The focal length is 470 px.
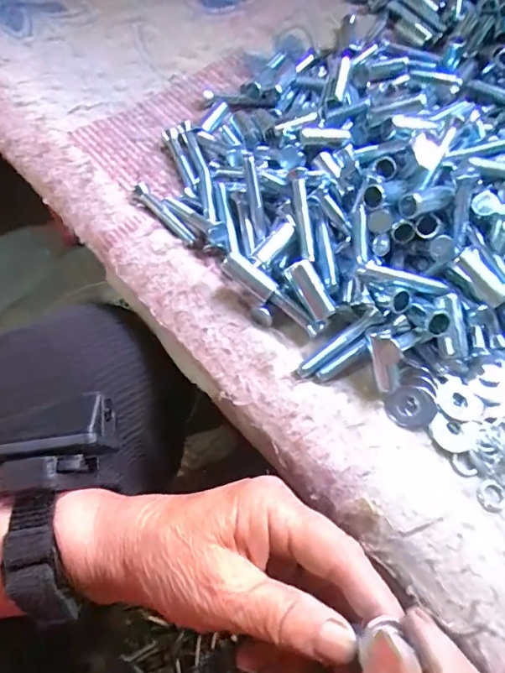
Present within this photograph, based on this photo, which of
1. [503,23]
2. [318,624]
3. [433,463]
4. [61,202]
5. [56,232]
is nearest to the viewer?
[318,624]

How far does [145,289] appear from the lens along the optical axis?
286mm

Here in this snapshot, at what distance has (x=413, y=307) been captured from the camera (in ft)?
0.832

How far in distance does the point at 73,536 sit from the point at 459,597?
174 mm

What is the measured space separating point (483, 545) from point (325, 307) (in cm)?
13.9

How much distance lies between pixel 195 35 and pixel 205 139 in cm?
10.6

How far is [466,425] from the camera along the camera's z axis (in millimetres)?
248

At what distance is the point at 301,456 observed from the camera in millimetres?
243

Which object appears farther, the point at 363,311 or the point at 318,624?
the point at 363,311

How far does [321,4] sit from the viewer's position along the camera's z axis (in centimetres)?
40.9

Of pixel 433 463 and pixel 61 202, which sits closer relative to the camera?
pixel 433 463

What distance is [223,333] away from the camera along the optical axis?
0.887 feet

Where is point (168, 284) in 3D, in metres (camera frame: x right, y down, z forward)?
(-0.051, -0.032, 0.284)

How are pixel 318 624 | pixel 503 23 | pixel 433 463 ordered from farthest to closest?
pixel 503 23 > pixel 433 463 > pixel 318 624

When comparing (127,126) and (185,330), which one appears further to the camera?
(127,126)

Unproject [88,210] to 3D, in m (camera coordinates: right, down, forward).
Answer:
(-0.107, -0.082, 0.307)

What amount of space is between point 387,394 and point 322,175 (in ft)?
0.438

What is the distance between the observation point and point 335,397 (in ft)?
0.834

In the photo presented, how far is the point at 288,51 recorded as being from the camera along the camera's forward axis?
0.376 metres

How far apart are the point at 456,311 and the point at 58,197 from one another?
0.262 metres

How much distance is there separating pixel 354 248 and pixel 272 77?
171 millimetres

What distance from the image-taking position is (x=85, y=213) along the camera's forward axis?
30.7 cm

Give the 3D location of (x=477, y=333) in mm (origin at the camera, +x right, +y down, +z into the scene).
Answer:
(122, -2, 255)
